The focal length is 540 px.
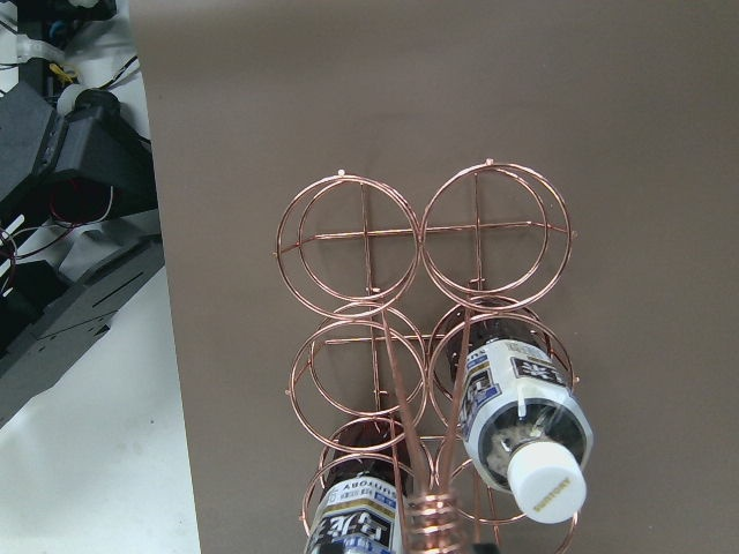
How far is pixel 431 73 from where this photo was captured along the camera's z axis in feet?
1.368

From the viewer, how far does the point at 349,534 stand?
0.993ft

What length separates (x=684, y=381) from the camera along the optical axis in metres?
0.434

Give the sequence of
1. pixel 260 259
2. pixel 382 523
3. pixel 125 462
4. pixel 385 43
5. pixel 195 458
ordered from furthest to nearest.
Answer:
pixel 125 462, pixel 195 458, pixel 260 259, pixel 385 43, pixel 382 523

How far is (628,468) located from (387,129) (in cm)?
34.4

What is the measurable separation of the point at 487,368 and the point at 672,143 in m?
0.244

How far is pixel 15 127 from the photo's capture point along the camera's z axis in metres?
0.440

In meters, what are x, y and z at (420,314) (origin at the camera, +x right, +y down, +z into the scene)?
(0.042, 0.029, 0.445)

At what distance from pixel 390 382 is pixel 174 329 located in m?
0.192

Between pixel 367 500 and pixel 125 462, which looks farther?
pixel 125 462

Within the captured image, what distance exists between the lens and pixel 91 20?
0.509 meters

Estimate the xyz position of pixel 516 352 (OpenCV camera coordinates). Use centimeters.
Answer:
(8.8, 4.3, 32.2)

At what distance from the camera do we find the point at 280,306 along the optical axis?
1.491 feet

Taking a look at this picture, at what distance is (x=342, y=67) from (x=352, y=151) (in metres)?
0.065

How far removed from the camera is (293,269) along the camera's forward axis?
0.450 meters

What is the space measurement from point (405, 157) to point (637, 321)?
228 mm

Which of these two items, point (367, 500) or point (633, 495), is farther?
point (633, 495)

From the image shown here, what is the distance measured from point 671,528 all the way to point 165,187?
51.4 centimetres

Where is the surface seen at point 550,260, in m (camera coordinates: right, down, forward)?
(0.144, -0.016, 0.430)

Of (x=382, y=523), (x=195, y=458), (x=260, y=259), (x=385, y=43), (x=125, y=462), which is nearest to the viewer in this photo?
(x=382, y=523)

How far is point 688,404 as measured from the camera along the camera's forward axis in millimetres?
436

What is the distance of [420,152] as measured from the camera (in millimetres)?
426

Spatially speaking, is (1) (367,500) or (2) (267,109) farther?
(2) (267,109)
